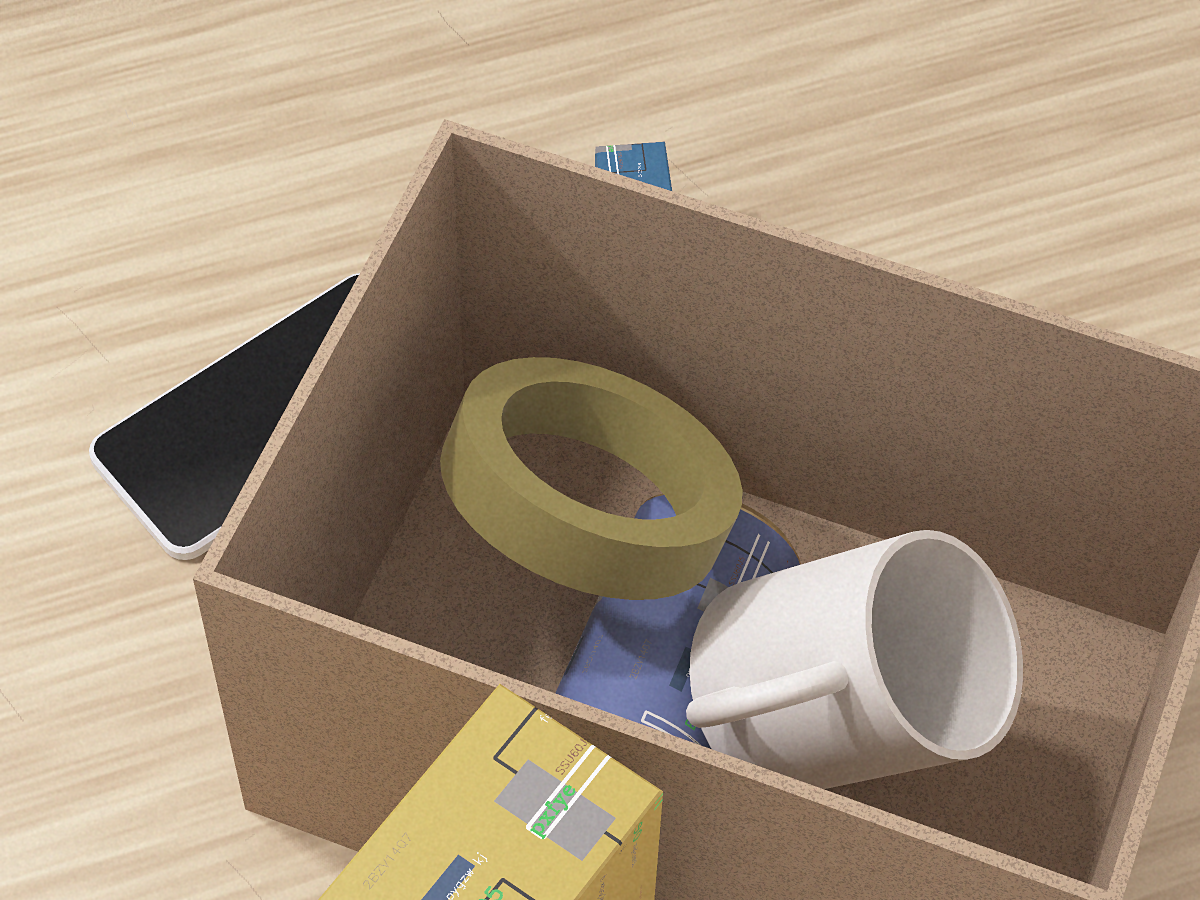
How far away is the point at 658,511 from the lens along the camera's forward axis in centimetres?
98.4

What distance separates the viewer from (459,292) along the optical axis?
101.9 cm

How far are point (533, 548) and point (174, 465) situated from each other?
0.211 meters

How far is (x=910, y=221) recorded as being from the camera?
1.134 meters

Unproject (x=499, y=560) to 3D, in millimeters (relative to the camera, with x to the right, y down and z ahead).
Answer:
(-39, 43, 1039)

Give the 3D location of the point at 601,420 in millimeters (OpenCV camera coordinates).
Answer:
(1, -11, 976)

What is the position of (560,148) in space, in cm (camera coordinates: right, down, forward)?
(-1.7, -12.9, 115.3)

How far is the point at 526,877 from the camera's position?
743mm

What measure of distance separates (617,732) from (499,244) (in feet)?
0.774

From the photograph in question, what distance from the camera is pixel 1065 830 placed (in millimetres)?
981

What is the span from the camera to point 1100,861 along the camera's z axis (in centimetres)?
91.1

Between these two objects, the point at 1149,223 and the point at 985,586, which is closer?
the point at 985,586

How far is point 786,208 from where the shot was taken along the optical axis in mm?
1137

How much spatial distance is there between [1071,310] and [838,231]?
0.103 meters

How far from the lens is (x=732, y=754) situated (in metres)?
0.930

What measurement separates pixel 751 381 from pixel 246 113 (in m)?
0.293

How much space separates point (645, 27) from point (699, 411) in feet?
0.792

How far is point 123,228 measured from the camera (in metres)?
1.126

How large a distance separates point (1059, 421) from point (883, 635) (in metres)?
0.100

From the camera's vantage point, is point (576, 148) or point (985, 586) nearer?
point (985, 586)

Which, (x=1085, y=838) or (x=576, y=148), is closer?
(x=1085, y=838)
